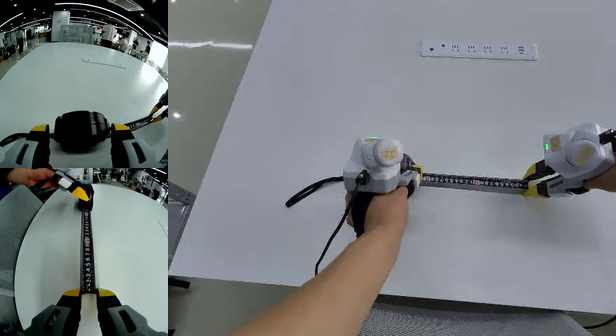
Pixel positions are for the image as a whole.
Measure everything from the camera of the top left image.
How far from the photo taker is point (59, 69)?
302mm

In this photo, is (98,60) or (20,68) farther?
(98,60)

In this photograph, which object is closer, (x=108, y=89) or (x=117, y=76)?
(x=108, y=89)

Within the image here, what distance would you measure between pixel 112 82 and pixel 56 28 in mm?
5668

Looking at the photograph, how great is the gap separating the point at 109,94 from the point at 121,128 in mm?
168

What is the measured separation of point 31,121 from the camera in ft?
0.415

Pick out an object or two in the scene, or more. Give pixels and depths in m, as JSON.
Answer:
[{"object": "tabletop", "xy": [62, 76], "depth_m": 0.266}, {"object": "black tape measure case", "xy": [80, 134], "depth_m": 0.065}]

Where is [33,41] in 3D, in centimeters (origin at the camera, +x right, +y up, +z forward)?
(-354.0, 306.7, 369.0)

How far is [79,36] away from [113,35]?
8.103ft

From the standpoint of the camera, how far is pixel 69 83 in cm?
24.4

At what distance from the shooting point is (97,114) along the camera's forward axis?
88 mm

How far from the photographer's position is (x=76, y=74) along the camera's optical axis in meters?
0.288

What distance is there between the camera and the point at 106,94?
230 mm

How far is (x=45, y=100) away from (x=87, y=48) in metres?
0.598

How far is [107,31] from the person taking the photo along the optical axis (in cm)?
236.8

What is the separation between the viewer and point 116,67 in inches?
16.70

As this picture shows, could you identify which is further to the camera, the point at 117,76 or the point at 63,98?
the point at 117,76

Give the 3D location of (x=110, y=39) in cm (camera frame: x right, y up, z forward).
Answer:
(106.0, 182.6, 252.8)
